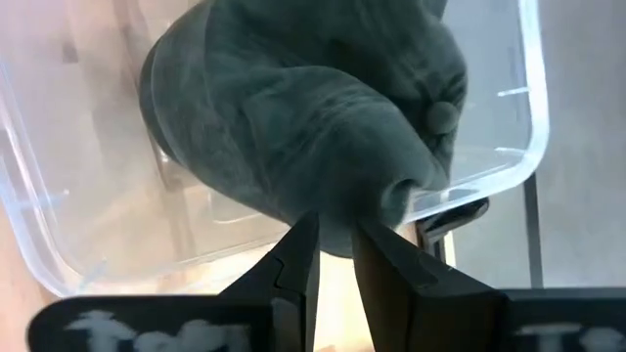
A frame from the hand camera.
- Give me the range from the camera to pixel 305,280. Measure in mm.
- 63 mm
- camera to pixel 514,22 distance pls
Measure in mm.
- 170 mm
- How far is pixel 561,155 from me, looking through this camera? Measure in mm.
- 1586 mm
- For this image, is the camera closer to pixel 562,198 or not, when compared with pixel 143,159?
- No
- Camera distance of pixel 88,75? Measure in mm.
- 245 mm
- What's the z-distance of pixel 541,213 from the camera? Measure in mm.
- 1585 mm
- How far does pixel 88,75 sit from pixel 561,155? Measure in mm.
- 1962 mm
